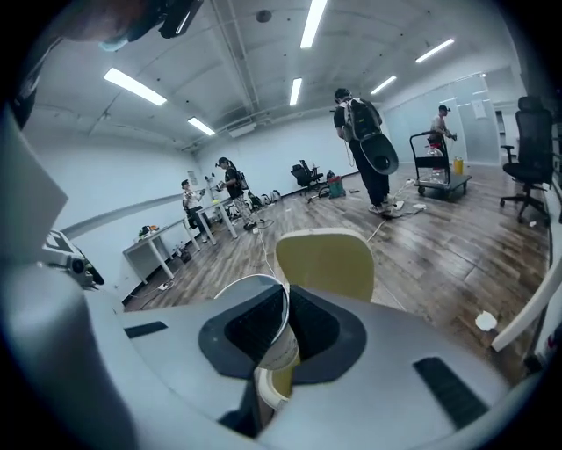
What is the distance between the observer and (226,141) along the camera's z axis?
14.497 feet

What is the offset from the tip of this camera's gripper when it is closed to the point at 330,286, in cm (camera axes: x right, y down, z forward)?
(10.4, 8.6, 14.7)

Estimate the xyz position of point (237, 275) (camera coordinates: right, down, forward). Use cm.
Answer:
(-49.9, 58.4, 128.5)

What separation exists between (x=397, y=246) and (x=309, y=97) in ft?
17.153

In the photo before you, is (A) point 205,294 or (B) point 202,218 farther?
(B) point 202,218

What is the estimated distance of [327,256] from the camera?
21.8 centimetres

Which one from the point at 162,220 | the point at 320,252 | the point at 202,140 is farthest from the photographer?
the point at 202,140

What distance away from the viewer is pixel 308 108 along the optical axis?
3.866 meters

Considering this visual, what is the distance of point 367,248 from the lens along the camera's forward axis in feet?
0.590

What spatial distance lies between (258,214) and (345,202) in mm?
2476

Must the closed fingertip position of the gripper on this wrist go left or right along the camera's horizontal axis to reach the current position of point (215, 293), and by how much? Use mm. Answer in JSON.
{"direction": "left", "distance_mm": 660}

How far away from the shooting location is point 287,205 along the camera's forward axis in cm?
362.7

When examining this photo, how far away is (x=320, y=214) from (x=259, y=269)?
1.378 m

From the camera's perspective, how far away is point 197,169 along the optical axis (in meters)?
4.491

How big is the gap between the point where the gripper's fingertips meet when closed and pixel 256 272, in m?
1.264

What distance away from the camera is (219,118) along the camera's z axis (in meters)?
3.375

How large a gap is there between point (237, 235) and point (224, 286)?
1459 mm

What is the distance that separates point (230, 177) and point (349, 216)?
2.239 m

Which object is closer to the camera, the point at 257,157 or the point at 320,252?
the point at 320,252

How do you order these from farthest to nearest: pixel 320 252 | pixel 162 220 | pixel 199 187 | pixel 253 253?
1. pixel 199 187
2. pixel 162 220
3. pixel 253 253
4. pixel 320 252

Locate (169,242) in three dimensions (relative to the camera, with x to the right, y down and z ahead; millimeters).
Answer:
(-2861, 544, 2621)

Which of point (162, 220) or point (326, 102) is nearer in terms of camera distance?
point (162, 220)

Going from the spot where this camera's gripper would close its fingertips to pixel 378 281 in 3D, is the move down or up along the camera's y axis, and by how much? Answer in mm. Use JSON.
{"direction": "down", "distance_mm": 334}

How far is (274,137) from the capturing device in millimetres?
4495

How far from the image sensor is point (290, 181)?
16.503ft

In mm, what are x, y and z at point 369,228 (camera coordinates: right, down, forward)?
(885, 93, 1247)

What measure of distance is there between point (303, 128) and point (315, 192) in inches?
106.96
